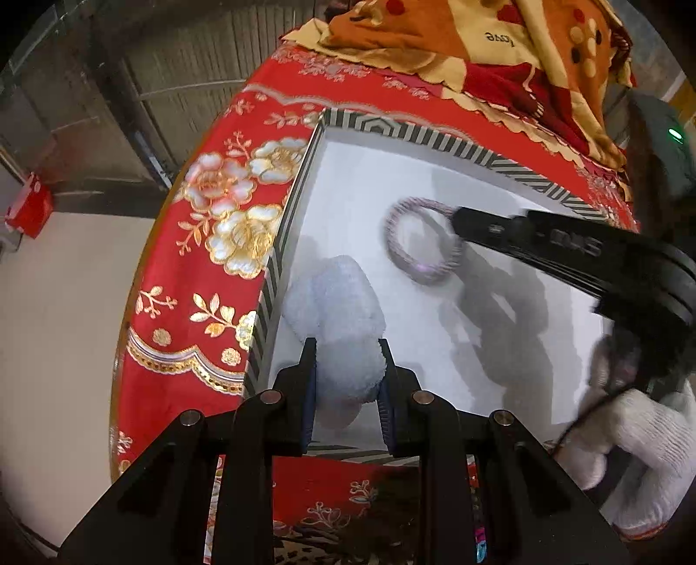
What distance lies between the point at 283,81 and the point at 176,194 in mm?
184

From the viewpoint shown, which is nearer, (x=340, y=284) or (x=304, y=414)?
(x=304, y=414)

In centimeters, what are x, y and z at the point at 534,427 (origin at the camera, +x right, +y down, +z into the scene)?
(15.2, 11.4, 15.1)

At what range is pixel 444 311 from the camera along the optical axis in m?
0.171

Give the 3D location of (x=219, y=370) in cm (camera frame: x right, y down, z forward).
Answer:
(-7.7, 5.3, 14.8)

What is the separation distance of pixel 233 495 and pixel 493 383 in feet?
0.579

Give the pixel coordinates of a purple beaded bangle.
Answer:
(393, 234)

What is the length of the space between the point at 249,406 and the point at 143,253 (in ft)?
0.519

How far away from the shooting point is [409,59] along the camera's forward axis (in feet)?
0.844

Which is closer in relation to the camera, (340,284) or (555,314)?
(340,284)

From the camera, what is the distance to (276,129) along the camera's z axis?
0.210 meters

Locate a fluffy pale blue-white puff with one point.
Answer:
[335,300]

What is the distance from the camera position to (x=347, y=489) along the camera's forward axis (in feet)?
0.436

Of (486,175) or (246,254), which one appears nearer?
(246,254)

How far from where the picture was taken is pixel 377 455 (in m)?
0.117

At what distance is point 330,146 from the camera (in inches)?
8.04

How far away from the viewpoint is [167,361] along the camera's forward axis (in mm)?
139

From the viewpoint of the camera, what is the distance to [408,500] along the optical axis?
128 millimetres

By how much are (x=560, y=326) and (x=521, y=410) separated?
85mm
